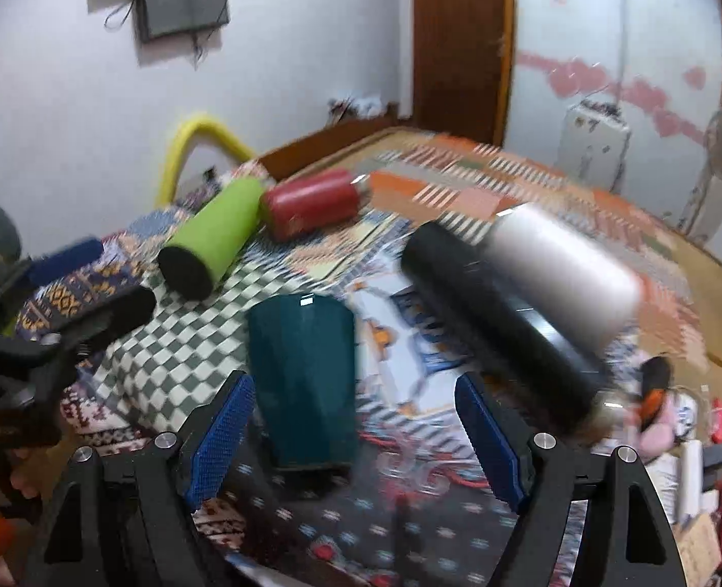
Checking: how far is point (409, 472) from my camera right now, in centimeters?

16.8

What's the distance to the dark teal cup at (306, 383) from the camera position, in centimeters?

14.4

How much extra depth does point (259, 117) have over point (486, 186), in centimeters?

50.8

